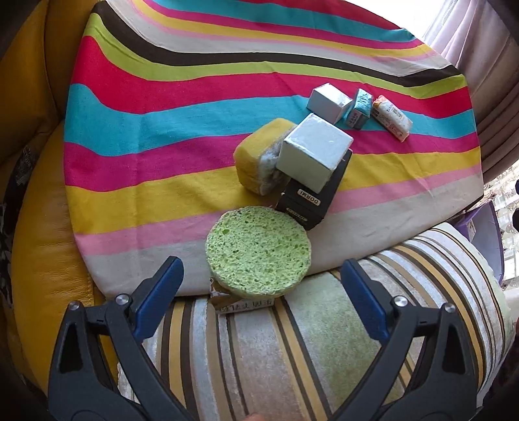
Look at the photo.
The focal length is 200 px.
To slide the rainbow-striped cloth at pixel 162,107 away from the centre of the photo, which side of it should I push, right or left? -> right
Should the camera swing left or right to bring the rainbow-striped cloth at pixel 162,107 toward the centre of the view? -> left
